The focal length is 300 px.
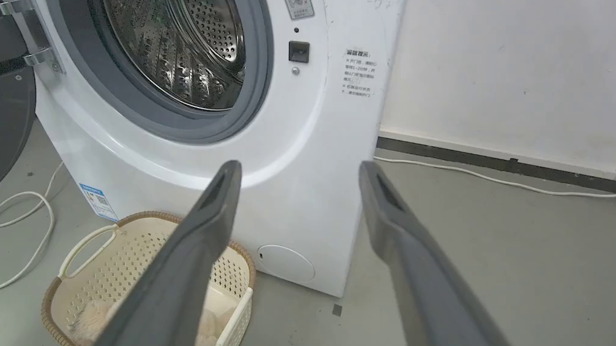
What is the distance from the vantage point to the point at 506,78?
73.6cm

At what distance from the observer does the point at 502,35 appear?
2.222 feet

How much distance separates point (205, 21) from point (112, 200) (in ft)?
1.461

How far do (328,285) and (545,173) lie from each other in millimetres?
720

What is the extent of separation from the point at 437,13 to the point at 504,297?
63.8 cm

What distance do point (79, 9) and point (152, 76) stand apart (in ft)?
0.468

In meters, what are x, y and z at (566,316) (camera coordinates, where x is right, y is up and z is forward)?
(0.499, -0.278, 0.595)

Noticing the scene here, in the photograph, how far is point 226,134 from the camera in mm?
418

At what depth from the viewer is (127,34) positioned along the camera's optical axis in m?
0.464

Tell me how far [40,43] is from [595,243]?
1.189m

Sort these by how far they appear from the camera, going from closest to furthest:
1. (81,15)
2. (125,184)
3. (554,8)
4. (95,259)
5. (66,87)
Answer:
(81,15)
(66,87)
(95,259)
(125,184)
(554,8)

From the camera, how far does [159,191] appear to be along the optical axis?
0.533 meters

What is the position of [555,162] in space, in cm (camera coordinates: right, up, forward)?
(67.5, 2.8, 82.5)

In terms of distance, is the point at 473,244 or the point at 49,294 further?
the point at 473,244

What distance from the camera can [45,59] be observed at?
16.27 inches

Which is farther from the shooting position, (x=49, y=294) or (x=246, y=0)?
(x=49, y=294)

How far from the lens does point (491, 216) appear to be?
2.537 feet

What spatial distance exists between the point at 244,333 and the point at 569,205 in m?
0.874

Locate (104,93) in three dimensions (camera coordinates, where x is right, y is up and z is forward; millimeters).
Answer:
(-324, 127, 442)

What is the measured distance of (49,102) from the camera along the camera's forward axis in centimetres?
46.7

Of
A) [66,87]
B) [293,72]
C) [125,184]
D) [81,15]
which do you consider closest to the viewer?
[293,72]

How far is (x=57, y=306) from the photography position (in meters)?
0.434
